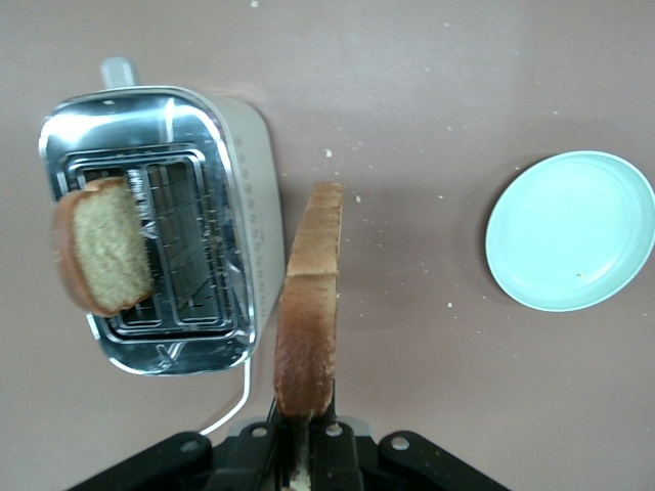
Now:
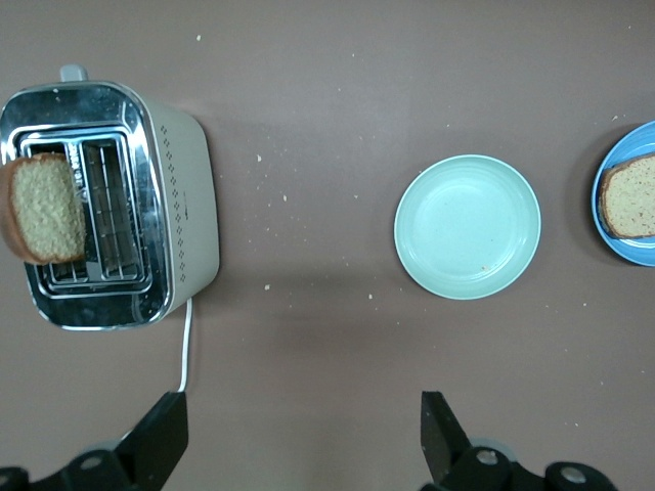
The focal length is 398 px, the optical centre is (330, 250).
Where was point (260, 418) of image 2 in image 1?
hidden
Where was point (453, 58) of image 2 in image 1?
[572, 27]
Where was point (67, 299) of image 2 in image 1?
[138, 344]
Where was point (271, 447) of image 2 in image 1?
hidden
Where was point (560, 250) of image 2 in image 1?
out of view
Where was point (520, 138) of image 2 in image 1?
[642, 126]
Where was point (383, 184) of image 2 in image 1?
[472, 182]
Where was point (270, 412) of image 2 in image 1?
hidden
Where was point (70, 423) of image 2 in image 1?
[128, 429]
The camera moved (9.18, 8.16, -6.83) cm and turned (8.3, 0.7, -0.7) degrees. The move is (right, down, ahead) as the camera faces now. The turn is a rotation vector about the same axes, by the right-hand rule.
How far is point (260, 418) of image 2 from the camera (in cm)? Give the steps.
In image 1: hidden, so can't triangulate
Depth ≈ 61.7 cm
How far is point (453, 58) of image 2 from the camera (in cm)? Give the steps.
In image 1: (572, 27)
Lens distortion: small
With the camera's turn undone = (572, 27) rotated by (-8.3, -0.7, 0.7) degrees = (552, 101)
Parallax in x = 552 - 453 = 99 px
Pixels from centre = 552 - 330 = 222 px
Depth = (focal length · move right - pixels from centre · move ahead) / parallax = (398 · 9.18 - 222 · (-6.83)) / 99 = (3653.64 - (-1516.26)) / 99 = 5169.9 / 99 = 52.2 cm
